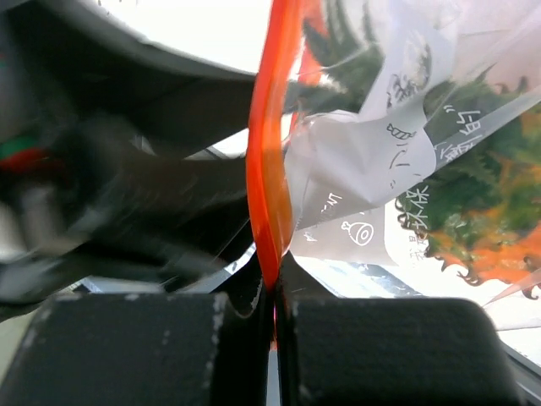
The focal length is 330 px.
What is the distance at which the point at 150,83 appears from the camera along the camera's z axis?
125mm

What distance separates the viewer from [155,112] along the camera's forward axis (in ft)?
0.45

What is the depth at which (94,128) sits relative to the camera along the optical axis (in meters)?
0.09

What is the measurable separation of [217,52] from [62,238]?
245mm

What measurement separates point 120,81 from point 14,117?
38 mm

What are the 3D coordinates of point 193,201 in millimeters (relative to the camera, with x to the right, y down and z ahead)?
(-29, 2, 111)

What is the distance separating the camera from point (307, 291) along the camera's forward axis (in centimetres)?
8.0

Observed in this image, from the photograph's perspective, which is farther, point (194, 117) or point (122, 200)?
point (194, 117)

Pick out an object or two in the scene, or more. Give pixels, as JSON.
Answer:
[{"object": "zipper", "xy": [266, 152]}]

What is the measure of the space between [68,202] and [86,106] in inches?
1.20

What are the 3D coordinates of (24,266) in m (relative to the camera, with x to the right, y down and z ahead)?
(-0.089, 0.025, 0.109)

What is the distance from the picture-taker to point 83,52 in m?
0.10

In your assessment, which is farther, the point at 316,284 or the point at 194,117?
the point at 194,117

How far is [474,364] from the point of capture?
28 mm

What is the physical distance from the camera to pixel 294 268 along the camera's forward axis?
3.84 inches

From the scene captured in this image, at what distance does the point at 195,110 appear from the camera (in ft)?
0.49

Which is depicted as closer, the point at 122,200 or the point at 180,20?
the point at 122,200
